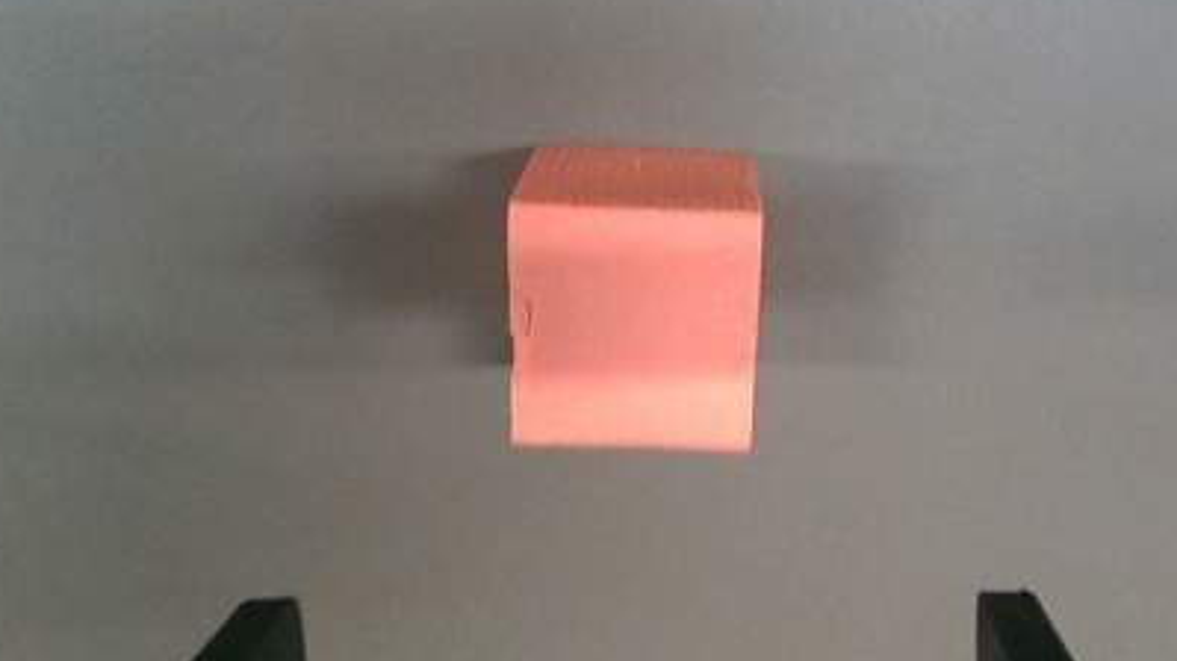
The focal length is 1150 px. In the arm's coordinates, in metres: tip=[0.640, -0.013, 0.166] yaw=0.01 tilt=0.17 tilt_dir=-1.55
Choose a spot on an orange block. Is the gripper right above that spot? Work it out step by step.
Orange block: pixel (629, 299)
Spot straight below the gripper: (666, 312)
Offset right in the picture ≈ -0.009 m
Offset up in the picture ≈ 0.004 m
Picture right, in the arm's axes = (cos(yaw), sin(yaw)) = (cos(0.01), sin(0.01)) = (1.000, 0.010)
Picture up, in the arm's axes = (-sin(yaw), cos(yaw)) = (-0.010, 1.000)
Move = offset right · picture right + offset up · picture up = -0.009 · (1.000, 0.010) + 0.004 · (-0.010, 1.000) = (-0.009, 0.004) m
Goal = tip + move = (0.640, -0.013) + (-0.009, 0.004) = (0.631, -0.009) m
Length of the move = √((-0.009)² + 0.004²) = 0.010 m
Lined up (within 0.02 m)? 0.010 < 0.02, so yes
